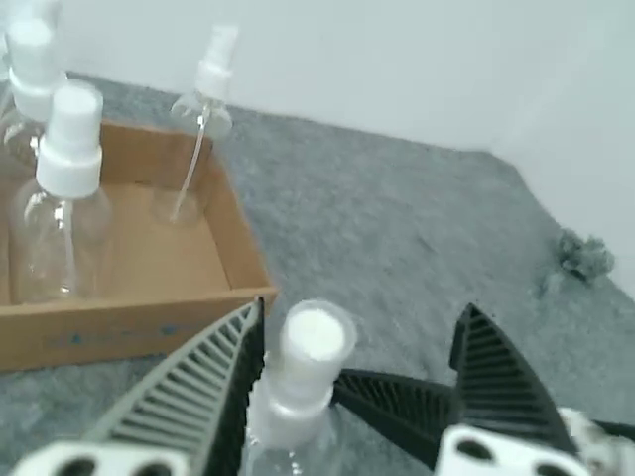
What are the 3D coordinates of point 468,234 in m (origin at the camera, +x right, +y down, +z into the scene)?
(0.181, -0.008, 0.530)

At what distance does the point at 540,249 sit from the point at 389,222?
0.223 meters

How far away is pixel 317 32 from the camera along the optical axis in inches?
19.54

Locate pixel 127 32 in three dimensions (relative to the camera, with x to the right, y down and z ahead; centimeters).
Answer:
(-18.0, -20.1, 43.2)

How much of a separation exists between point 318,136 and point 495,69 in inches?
10.94

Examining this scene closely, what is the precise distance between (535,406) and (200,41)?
0.476 m

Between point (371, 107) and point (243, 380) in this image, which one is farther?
point (371, 107)

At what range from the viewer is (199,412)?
0.279 feet

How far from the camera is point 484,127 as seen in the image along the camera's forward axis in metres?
0.711

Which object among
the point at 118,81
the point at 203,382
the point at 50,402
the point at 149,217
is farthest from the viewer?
the point at 118,81

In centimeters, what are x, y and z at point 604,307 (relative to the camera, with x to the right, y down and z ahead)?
(35.1, 8.1, 54.5)

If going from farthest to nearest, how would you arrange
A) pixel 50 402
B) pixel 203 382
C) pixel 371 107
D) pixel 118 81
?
pixel 371 107
pixel 118 81
pixel 50 402
pixel 203 382

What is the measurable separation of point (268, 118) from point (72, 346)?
14.64 inches

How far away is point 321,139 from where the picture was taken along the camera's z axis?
55.1cm

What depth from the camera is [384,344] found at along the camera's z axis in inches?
14.58

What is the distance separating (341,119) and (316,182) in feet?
0.517

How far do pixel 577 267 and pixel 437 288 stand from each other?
247 millimetres

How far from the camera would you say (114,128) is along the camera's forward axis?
0.326 meters

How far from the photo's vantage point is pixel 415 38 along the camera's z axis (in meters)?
0.544

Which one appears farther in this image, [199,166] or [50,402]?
[199,166]

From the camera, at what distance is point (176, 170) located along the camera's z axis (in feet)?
1.138

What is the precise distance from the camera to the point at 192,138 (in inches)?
13.90

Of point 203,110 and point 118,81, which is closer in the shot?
point 203,110
